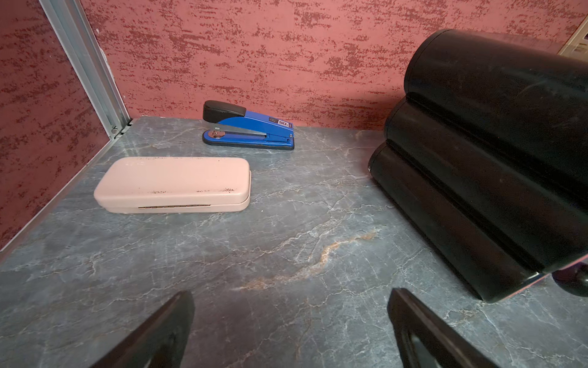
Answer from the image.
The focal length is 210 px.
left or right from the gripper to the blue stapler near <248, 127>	Left.
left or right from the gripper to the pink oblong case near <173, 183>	Left.
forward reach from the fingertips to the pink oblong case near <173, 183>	15.1 cm.
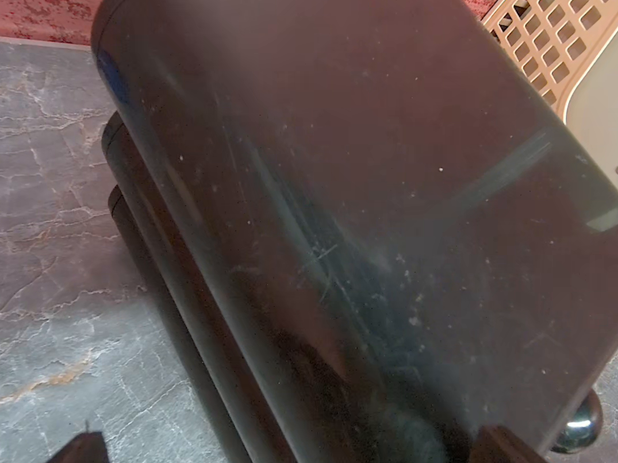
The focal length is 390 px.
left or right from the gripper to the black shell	Right.
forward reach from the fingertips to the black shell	5.8 cm.
